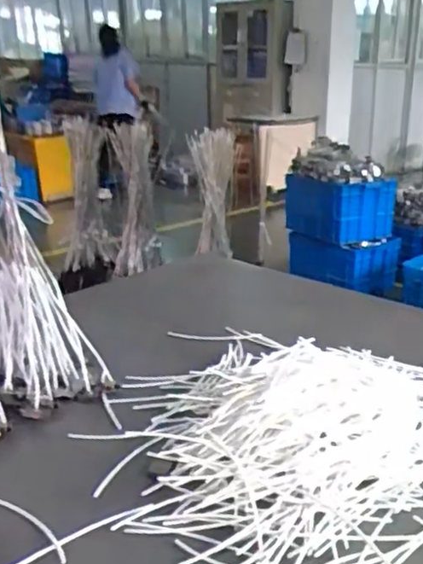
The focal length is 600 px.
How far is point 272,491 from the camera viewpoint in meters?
0.693

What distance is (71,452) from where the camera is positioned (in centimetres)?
85.9

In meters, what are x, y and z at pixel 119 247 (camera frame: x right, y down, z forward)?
(-0.379, -0.137, 2.597)

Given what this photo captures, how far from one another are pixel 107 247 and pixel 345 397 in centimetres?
194.6

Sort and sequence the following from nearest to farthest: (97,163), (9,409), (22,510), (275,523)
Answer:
1. (275,523)
2. (22,510)
3. (9,409)
4. (97,163)

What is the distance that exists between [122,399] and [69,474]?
0.201 metres

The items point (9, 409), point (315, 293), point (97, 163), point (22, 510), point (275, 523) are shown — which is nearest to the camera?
point (275, 523)

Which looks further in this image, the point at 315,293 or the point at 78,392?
the point at 315,293

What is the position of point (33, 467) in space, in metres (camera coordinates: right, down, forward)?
(-0.242, 0.255, 0.833)

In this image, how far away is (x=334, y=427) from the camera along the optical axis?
763 mm

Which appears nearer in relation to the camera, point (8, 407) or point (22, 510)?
point (22, 510)

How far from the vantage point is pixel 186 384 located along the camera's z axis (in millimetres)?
1015

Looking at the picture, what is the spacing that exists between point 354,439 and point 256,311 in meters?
0.741

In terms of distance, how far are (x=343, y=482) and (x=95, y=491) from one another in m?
0.314

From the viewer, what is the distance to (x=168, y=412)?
913 mm

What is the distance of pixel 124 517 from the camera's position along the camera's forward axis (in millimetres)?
710

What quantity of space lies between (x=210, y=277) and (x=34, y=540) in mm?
985

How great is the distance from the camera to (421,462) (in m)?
0.744

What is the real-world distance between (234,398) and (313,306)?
24.42 inches

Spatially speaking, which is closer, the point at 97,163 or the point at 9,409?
the point at 9,409

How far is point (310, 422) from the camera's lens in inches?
30.10

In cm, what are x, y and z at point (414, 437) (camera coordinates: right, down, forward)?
(28.2, 21.5, 79.1)

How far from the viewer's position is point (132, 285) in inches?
63.40
